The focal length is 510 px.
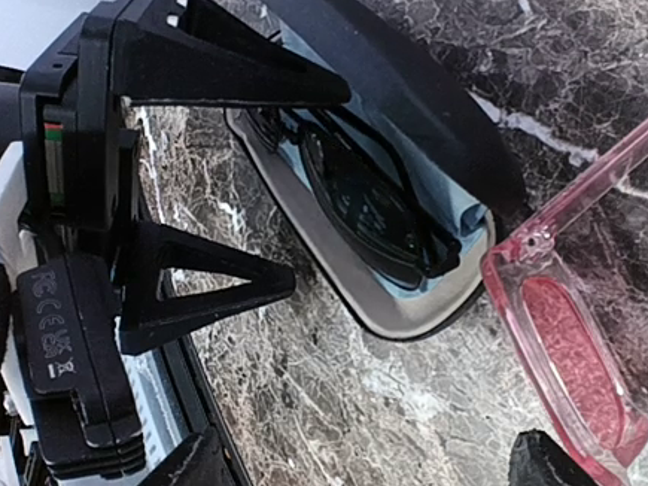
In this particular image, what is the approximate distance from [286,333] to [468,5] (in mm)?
165

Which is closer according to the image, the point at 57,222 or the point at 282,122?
the point at 57,222

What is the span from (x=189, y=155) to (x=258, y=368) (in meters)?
0.147

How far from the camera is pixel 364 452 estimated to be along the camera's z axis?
20.3 centimetres

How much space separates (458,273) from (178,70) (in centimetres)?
10.3

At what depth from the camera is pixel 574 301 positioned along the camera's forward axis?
139 millimetres

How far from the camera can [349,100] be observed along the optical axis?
0.522ft

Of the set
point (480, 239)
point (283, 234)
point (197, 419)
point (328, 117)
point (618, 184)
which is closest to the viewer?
point (618, 184)

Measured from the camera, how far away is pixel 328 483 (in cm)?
21.8

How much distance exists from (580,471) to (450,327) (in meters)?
0.102

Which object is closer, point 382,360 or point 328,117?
point 328,117

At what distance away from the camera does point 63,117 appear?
0.418ft

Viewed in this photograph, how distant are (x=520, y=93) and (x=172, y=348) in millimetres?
270

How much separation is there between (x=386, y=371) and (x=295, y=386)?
5.8cm

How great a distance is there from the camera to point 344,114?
16.7 cm

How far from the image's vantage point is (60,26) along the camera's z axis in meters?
0.543

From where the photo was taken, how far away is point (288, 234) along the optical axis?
24.3 cm

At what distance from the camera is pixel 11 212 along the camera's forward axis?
136 millimetres

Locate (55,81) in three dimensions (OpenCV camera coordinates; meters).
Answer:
(-0.075, -0.043, 0.124)

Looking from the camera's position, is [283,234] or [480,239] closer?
[480,239]

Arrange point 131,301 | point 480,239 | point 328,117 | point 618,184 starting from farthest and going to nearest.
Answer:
point 131,301
point 328,117
point 480,239
point 618,184

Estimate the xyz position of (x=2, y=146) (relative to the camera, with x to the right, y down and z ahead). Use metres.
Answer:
(-0.105, -0.029, 0.142)

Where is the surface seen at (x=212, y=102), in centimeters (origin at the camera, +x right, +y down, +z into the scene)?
(-3.2, -4.0, 14.0)
